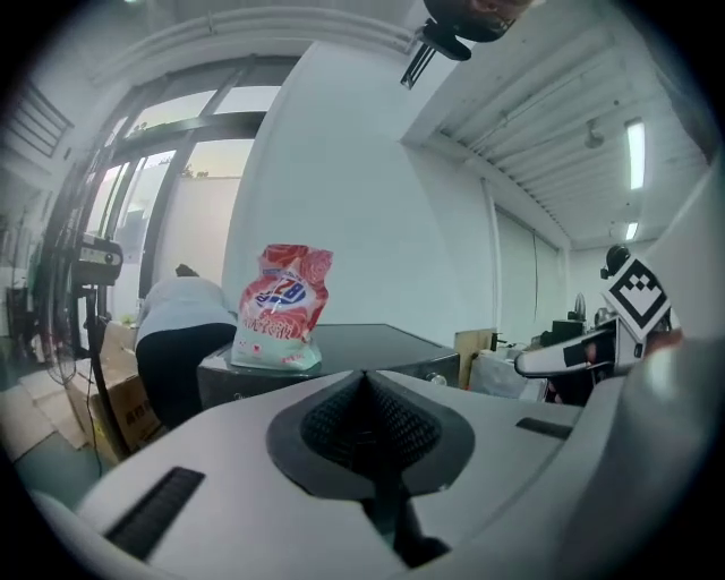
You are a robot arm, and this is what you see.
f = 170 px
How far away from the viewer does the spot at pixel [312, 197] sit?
Approx. 115.4 cm

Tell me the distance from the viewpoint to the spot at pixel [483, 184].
Approx. 181.6 cm

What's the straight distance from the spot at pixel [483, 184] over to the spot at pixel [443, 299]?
Approx. 178.3 cm

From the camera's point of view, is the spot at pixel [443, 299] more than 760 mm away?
Yes

